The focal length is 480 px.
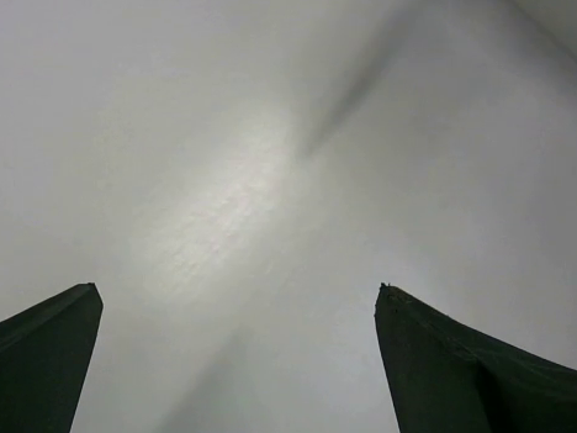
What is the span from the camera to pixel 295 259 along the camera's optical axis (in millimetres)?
334

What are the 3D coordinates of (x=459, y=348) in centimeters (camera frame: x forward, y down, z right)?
(9.4, 2.5, 3.3)

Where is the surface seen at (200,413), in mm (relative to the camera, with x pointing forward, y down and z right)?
(297, 125, -56)

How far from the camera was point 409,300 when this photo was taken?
12.8 centimetres

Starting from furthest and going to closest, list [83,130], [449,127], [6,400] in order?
1. [449,127]
2. [83,130]
3. [6,400]

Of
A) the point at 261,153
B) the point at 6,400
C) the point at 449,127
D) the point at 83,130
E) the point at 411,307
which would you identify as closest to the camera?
the point at 6,400

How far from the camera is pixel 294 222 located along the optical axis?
0.34m

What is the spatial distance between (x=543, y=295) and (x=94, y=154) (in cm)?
34.9

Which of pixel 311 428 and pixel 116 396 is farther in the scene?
pixel 311 428

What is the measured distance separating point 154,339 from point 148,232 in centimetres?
6.9

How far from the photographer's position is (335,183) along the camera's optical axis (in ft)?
1.16

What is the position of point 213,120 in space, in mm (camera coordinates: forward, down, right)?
(336, -67, -52)

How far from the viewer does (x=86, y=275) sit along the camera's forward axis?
0.960ft

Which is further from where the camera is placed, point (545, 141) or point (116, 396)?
point (545, 141)

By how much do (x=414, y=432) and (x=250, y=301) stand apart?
0.21 m

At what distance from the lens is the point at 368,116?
371 mm

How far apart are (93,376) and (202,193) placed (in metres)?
0.14

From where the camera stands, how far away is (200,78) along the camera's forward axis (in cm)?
33.9

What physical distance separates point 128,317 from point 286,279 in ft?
0.35

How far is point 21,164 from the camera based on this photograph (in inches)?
11.56

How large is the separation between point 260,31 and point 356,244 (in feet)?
0.56

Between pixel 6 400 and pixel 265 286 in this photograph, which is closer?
pixel 6 400

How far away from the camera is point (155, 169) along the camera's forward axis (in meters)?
0.32
